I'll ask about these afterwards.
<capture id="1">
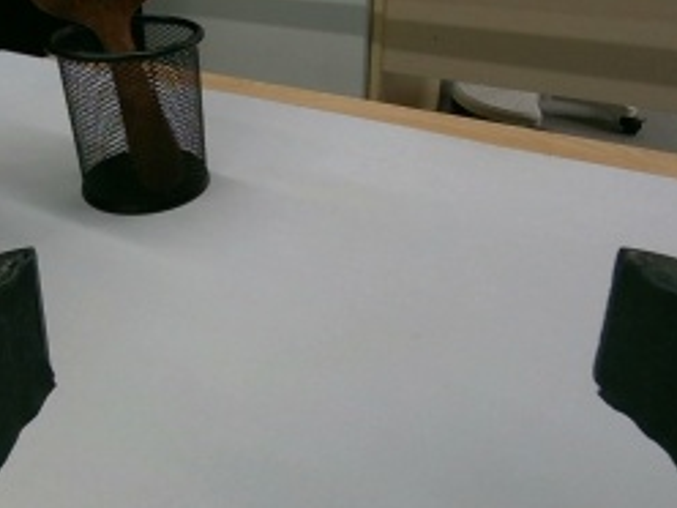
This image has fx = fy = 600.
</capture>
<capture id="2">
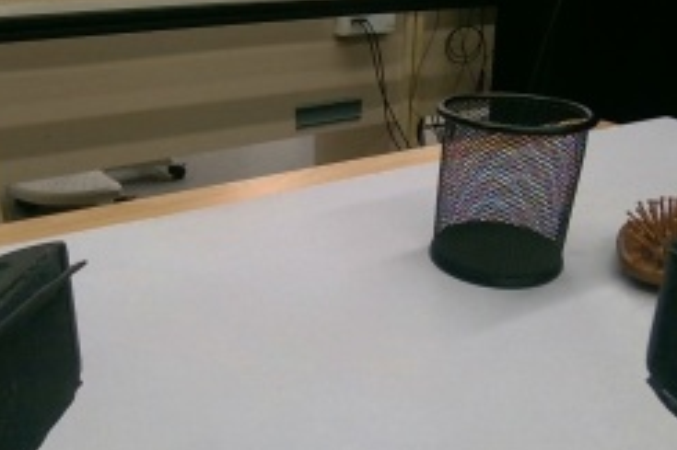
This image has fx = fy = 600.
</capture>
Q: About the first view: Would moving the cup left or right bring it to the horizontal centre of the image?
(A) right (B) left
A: A
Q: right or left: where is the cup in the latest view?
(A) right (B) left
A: A
